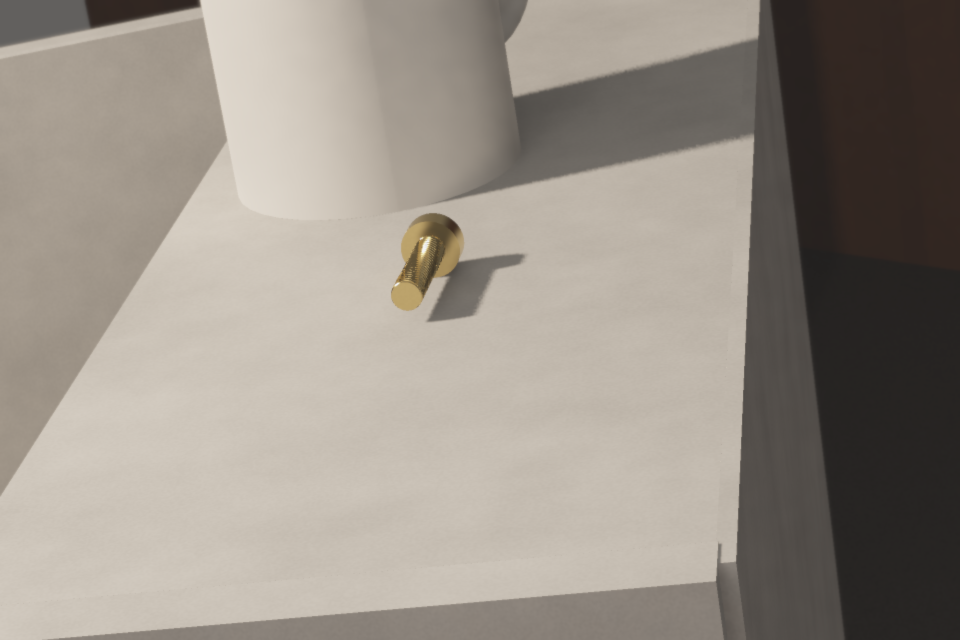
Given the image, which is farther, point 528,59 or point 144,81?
point 144,81

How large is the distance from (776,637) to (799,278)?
0.388 meters

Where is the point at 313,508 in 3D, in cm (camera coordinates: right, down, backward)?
(-3.5, 3.9, -55.6)

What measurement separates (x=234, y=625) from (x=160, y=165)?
0.507 metres

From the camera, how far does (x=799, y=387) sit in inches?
34.67

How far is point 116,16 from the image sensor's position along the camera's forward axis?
6108mm

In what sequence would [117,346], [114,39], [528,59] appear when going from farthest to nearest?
[114,39]
[528,59]
[117,346]

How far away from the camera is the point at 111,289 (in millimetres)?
1010

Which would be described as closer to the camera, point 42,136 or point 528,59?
point 528,59

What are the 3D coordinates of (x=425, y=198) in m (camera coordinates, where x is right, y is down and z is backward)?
(-0.015, -0.033, -0.733)

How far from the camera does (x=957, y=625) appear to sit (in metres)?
3.512

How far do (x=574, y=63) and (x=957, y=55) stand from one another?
12.457 feet

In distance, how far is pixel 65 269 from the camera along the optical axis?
1004 mm

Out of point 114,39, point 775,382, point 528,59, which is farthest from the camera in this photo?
point 114,39

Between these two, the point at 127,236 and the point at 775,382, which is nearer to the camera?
the point at 775,382

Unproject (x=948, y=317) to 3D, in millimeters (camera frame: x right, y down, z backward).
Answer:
(790, -4, -4512)

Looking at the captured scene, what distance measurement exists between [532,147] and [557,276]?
111 mm

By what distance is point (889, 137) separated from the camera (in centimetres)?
470.7

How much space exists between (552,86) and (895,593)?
2.883 metres

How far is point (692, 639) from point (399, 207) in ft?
0.839

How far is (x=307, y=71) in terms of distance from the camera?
2.361ft

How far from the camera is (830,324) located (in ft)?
14.973

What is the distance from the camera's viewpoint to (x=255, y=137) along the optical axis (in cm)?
73.8
